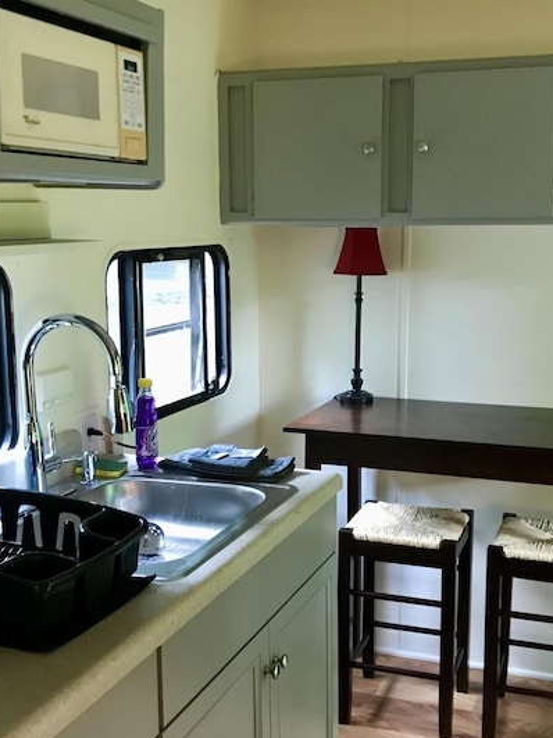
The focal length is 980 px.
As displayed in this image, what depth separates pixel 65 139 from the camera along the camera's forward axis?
168 cm

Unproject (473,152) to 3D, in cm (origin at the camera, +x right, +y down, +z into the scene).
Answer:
(60, -65, 298)

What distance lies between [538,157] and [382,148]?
0.48m

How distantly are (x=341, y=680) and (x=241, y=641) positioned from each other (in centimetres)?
139

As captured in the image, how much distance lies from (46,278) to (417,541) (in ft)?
4.62

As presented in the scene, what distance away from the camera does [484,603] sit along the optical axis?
345 centimetres

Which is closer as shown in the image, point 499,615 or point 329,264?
point 499,615

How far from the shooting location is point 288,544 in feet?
7.13

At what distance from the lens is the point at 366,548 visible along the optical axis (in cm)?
308

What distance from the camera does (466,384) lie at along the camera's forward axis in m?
3.45

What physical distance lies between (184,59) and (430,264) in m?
1.08

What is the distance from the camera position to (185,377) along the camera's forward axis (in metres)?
3.23

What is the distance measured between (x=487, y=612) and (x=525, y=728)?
19.7 inches

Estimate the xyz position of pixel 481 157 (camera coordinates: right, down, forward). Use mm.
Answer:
(619, -636, 2969)

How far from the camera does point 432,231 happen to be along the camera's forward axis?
11.2ft

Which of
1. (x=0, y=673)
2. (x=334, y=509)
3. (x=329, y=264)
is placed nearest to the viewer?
(x=0, y=673)

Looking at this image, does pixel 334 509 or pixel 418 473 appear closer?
pixel 334 509

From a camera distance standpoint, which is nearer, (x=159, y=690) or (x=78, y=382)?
(x=159, y=690)

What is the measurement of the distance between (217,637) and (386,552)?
1303 millimetres

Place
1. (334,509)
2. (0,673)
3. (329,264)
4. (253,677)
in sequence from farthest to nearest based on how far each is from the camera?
(329,264) > (334,509) > (253,677) > (0,673)

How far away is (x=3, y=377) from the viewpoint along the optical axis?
2.28 meters

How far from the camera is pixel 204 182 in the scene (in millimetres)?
3169

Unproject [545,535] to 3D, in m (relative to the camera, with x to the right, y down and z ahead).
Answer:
(0.86, 0.53, 3.07)
